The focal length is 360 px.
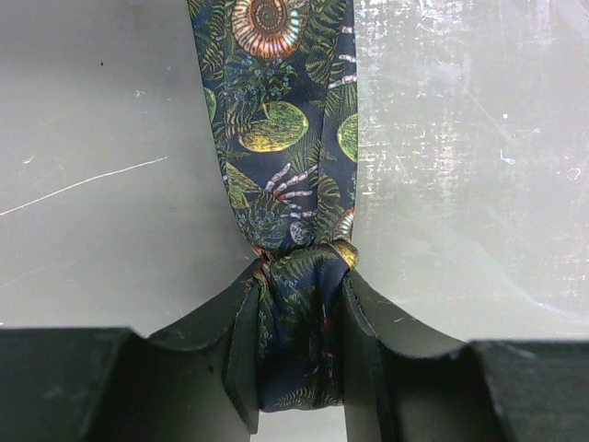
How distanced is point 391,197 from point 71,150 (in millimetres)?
128

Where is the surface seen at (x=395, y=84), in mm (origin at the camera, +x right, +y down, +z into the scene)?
(35, -51, 132)

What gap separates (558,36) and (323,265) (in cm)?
11.6

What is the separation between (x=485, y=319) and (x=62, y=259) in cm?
18.6

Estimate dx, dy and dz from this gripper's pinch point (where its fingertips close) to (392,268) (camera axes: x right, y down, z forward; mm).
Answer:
(38, 1, 2)

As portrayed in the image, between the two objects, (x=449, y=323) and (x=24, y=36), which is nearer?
(x=24, y=36)

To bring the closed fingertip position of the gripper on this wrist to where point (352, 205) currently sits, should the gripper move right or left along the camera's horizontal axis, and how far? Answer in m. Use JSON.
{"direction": "right", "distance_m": 0.020}

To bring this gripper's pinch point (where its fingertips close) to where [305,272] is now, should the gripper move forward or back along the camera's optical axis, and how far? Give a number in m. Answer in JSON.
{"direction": "back", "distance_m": 0.027}

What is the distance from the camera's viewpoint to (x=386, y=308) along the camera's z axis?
0.301 ft

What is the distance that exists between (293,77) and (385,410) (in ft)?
0.348

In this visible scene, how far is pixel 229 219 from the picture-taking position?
14.7cm

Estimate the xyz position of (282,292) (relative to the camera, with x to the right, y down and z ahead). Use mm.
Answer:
(-6, 24, 122)

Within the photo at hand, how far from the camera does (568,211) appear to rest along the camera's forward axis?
0.472ft

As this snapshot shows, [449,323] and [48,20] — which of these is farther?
[449,323]

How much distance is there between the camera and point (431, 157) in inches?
5.46

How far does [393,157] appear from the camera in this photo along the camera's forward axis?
0.139m

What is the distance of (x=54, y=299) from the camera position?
158 millimetres

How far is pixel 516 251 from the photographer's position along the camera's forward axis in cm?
14.9

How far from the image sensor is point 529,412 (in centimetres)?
2.9

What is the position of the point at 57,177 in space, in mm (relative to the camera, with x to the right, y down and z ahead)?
(-97, -18, 143)

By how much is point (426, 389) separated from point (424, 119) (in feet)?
0.375

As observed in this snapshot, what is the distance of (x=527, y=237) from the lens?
0.482 ft

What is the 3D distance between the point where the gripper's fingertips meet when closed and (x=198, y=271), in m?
0.044

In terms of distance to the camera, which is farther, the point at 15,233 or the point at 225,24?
the point at 15,233

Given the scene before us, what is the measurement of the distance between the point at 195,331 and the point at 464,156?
0.383 feet
